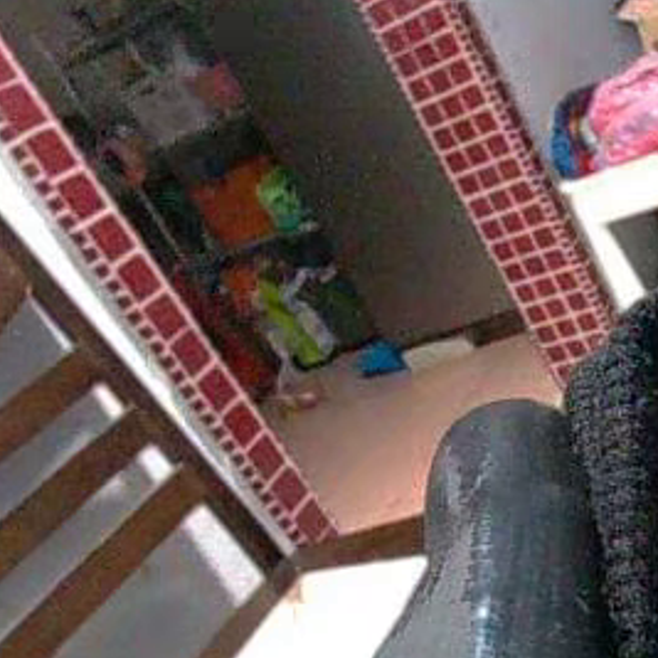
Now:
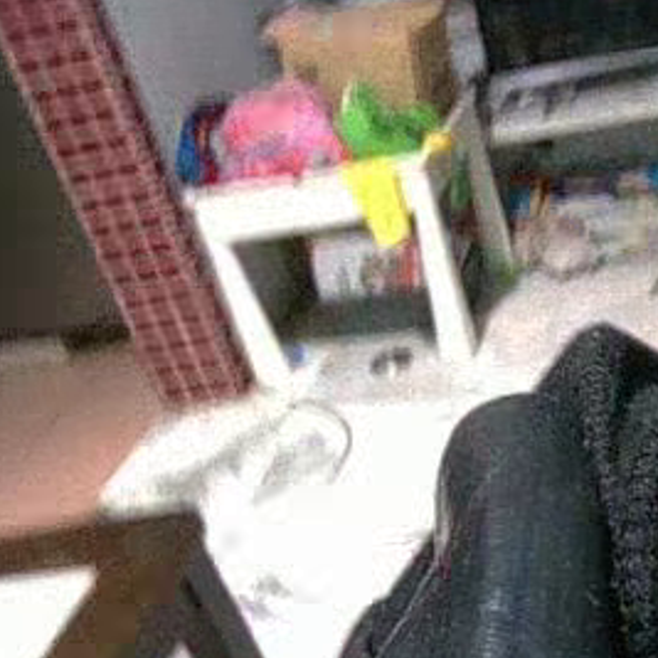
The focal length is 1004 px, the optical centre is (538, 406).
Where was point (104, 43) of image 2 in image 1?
[479, 55]
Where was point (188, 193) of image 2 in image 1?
[565, 184]
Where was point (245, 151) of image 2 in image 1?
[613, 135]
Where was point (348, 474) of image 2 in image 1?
out of view
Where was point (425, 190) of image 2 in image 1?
out of view
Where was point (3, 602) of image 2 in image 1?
hidden
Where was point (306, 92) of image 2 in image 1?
out of view
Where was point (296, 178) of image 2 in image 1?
out of view
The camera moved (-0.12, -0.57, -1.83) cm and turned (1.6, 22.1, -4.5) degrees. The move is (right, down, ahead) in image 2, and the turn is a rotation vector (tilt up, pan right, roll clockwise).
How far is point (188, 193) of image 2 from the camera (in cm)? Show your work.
Same point in image 1: (565, 184)
Lens distortion: small
With the camera's turn undone = (565, 184) rotated by (-1.6, -22.1, 4.5) degrees = (181, 187)
Parallax in x = 181 - 188 = -7 px, too small to triangulate
Estimated depth ~ 163.4 cm
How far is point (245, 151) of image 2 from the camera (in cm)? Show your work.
Same point in image 1: (613, 135)
Lens distortion: small
With the camera's turn undone = (613, 135) rotated by (-1.6, -22.1, 4.5) degrees = (238, 145)
Parallax in x = 238 - 245 = -7 px, too small to triangulate
Estimated depth ~ 158.6 cm
